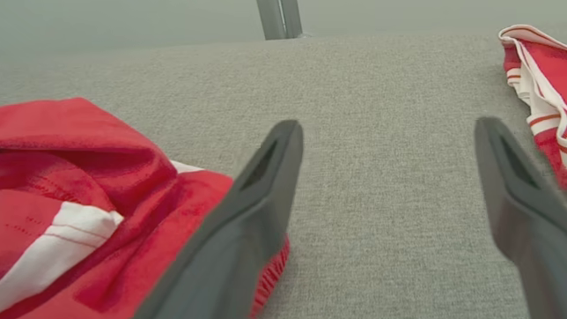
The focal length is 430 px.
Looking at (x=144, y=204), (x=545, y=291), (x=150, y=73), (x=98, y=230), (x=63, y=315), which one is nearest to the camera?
(x=545, y=291)

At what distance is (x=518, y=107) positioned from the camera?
30.1 centimetres

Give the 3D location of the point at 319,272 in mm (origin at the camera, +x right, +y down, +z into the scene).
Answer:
(19, 58, 233)

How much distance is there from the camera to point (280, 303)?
0.227m

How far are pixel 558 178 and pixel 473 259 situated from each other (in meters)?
0.071

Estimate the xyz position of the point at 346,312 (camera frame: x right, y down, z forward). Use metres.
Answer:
(0.031, 0.072, 0.215)

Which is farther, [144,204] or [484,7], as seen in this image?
[484,7]

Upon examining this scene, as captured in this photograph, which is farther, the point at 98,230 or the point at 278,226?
the point at 98,230

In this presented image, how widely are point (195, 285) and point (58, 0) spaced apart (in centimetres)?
94.0

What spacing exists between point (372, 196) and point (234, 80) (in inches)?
7.86

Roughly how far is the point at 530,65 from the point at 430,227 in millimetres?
158

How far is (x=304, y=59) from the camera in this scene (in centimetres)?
42.5

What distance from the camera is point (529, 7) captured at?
68.4cm

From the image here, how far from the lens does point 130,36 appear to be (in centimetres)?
87.8

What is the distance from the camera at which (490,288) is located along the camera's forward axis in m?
0.205

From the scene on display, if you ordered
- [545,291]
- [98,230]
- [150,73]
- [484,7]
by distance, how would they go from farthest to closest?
[484,7] → [150,73] → [98,230] → [545,291]

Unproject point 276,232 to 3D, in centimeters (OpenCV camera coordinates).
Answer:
(-0.1, 1.4, 8.9)

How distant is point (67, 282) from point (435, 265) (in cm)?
16.7

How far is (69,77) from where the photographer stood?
0.476m

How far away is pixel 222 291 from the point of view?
7.2cm

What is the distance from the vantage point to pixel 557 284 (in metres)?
0.063

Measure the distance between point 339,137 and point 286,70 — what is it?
0.125 metres

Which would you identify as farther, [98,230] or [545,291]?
[98,230]
